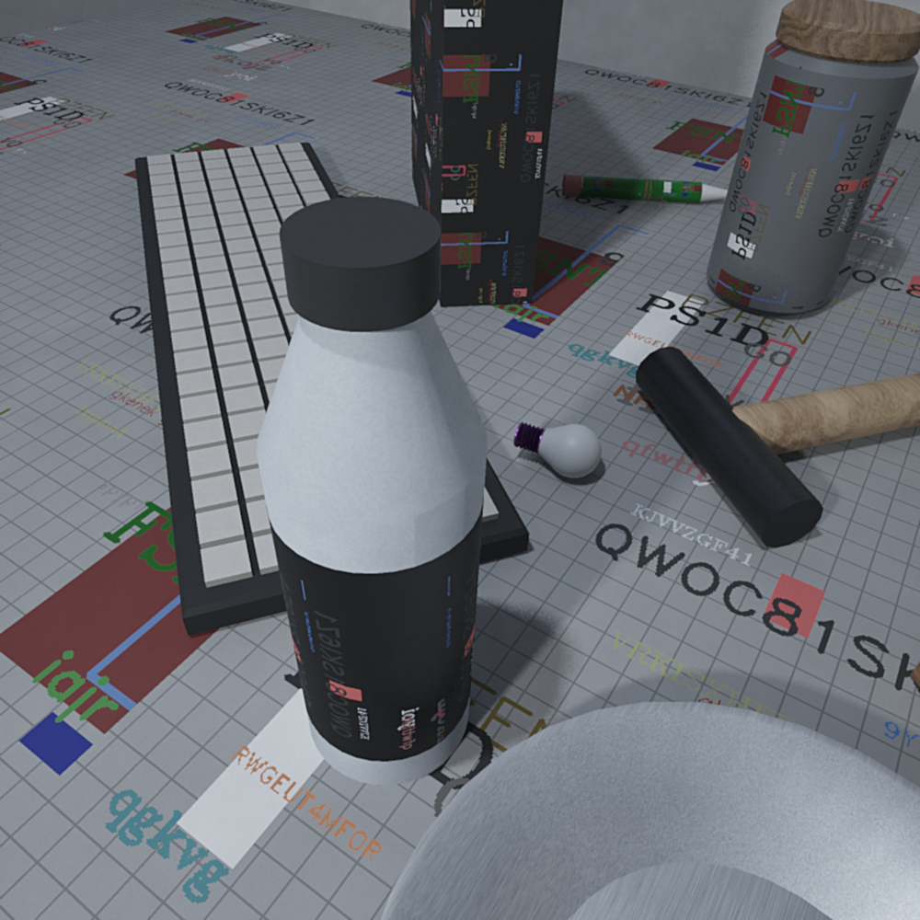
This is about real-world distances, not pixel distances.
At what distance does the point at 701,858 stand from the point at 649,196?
464mm

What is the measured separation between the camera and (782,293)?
0.435 m

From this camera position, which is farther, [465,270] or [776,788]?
[465,270]

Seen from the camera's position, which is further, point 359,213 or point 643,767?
point 643,767

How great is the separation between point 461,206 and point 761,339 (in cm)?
18.2

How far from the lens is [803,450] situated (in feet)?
1.185

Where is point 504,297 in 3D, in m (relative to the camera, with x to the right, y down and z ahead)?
(0.026, -0.094, 0.448)

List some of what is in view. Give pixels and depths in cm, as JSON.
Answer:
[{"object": "bottle", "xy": [374, 490], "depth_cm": 15.7}, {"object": "bulb", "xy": [562, 447], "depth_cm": 32.8}]

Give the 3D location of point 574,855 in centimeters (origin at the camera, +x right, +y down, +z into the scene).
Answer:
(3.2, 11.0, 21.5)

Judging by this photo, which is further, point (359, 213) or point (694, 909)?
point (694, 909)

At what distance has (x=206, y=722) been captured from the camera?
25.0 cm

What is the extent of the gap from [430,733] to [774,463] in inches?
7.12

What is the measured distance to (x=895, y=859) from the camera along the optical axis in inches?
8.28

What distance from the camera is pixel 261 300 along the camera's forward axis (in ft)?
1.371

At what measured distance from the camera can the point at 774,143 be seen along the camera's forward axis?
39.4 cm

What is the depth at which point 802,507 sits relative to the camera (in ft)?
0.986

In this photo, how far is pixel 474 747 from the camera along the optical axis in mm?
246

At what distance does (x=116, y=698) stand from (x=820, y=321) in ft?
1.340
